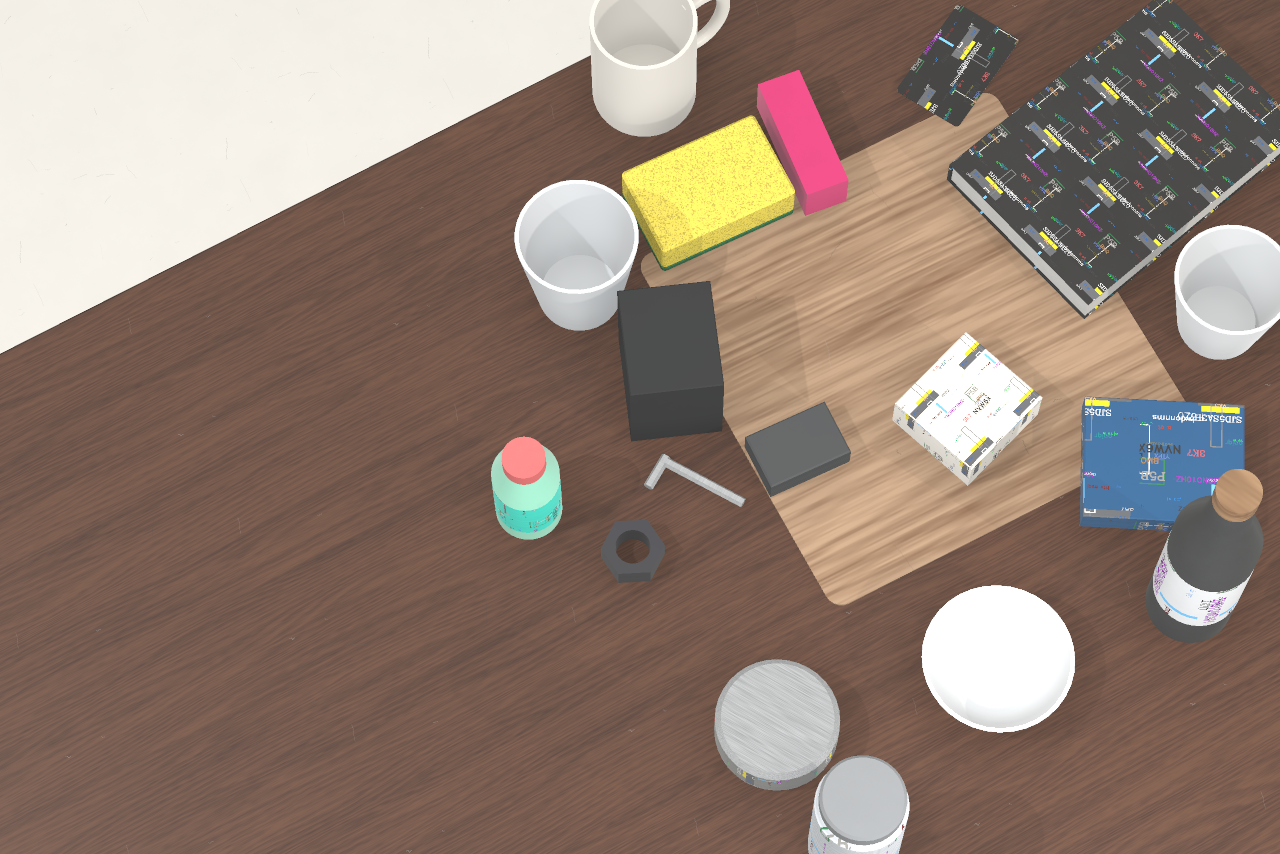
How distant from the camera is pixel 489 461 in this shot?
2498 millimetres

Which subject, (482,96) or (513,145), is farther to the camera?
(482,96)

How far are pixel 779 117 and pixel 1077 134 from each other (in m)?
0.215

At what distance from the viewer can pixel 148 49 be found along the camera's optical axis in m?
3.580

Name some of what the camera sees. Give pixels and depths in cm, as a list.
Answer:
- block [797,449]: 247.3 cm
- box [966,408]: 247.0 cm

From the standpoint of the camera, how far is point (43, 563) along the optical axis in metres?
2.473

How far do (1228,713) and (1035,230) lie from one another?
37.1cm

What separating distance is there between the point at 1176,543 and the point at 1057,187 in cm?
33.2

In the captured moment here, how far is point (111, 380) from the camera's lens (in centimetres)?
252.1

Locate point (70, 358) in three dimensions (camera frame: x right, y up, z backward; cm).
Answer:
(-40.7, 4.9, -252.7)

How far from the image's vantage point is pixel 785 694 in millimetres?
2400

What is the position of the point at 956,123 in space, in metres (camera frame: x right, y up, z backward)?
(0.231, 0.222, -2.584)

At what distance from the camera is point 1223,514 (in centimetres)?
224.8

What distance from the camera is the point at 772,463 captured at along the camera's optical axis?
2.470 meters

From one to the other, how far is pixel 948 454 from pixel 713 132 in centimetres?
29.2

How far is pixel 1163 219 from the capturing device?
252.8 cm

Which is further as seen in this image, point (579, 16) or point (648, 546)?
point (579, 16)

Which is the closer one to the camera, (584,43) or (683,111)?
(683,111)
